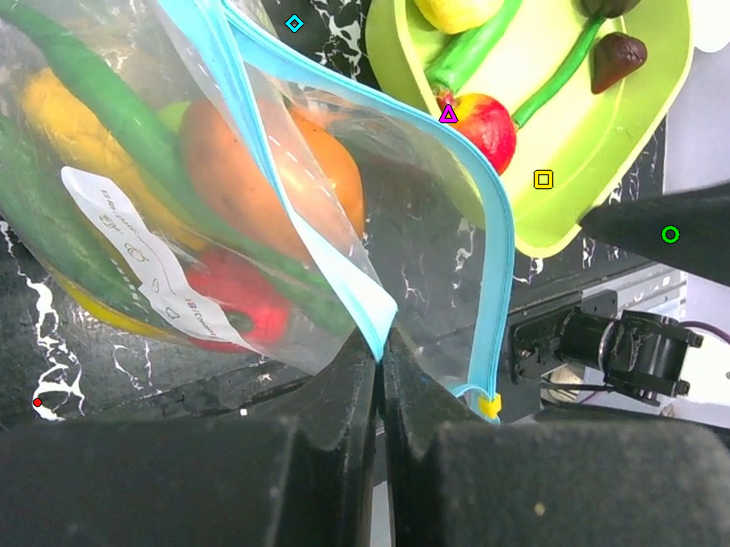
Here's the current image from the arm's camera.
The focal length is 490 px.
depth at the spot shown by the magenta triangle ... 0.384m
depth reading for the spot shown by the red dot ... 0.304m
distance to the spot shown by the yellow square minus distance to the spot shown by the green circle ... 0.330m
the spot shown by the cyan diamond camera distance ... 0.357m
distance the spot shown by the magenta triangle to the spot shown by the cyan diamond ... 0.131m
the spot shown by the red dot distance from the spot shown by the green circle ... 0.349m
